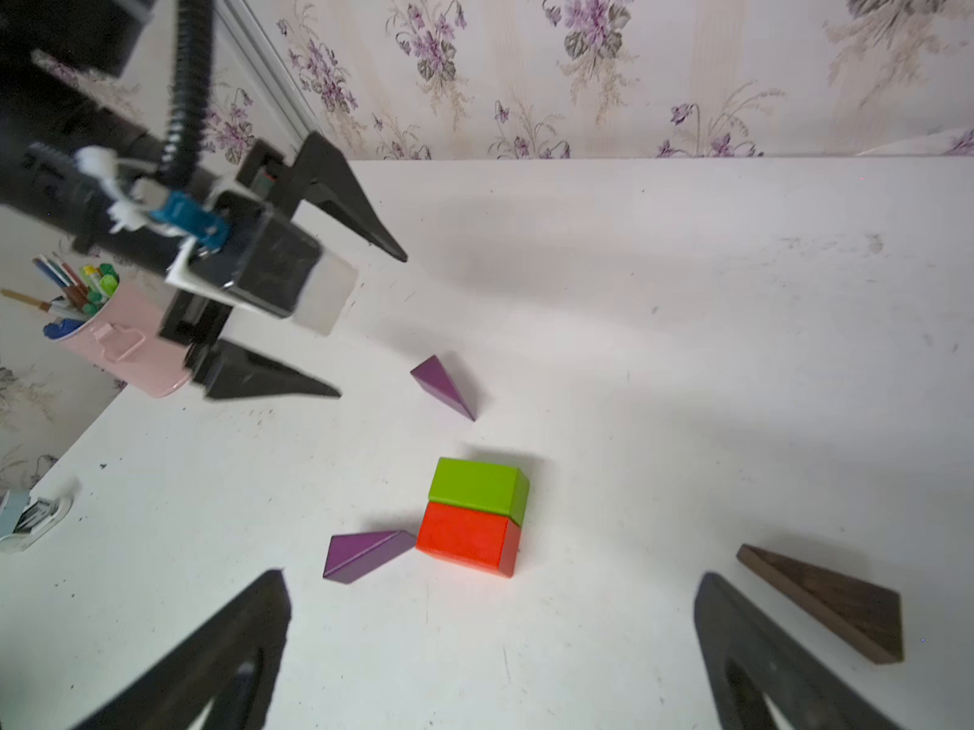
The separation between the fingertips and the brown wedge located at (828,601) measures 7.3in.
